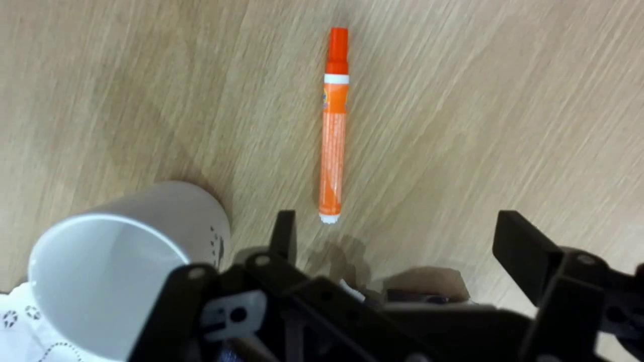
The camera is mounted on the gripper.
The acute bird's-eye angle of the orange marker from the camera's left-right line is 87 degrees.
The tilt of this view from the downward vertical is 17 degrees.
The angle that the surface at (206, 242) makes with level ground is 83 degrees.
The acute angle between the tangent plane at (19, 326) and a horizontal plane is 9 degrees.
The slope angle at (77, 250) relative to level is 83 degrees.
